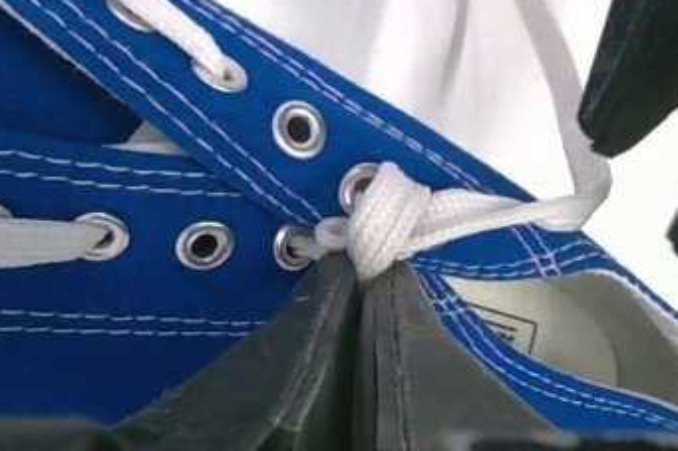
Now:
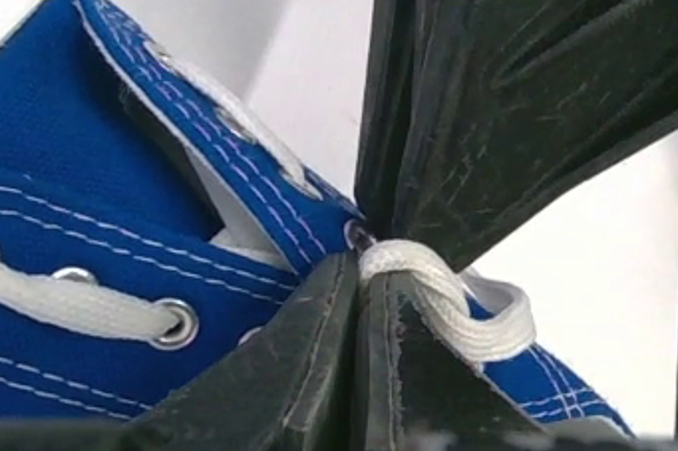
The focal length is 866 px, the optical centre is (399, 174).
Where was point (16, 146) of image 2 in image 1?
out of view
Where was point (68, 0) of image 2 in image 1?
out of view
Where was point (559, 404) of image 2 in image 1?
[542, 265]
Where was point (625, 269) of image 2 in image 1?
hidden
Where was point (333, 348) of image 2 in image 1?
on the gripper
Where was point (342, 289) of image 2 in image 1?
on the gripper
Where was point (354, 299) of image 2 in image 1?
on the gripper
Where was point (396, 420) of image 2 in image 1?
on the gripper
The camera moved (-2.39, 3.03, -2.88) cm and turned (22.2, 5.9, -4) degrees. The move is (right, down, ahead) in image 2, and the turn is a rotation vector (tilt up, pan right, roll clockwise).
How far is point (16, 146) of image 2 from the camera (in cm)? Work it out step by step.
In image 1: out of view, so can't triangulate
Depth by eye: about 13.6 cm
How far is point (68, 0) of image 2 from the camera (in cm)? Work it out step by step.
In image 1: out of view, so can't triangulate
Depth by eye: about 14.9 cm
